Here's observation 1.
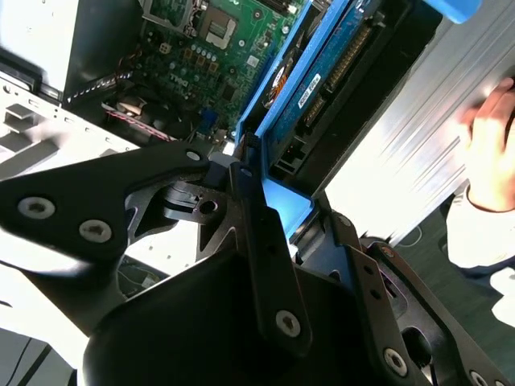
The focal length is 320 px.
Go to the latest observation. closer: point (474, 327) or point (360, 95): point (360, 95)
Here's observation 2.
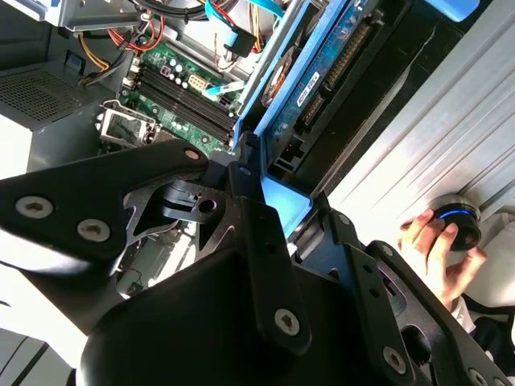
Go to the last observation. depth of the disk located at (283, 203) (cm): 13.6
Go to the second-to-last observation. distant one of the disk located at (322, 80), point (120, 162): disk located at (322, 80)
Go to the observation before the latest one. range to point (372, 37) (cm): 11.4
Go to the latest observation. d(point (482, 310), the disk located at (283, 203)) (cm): 73.7
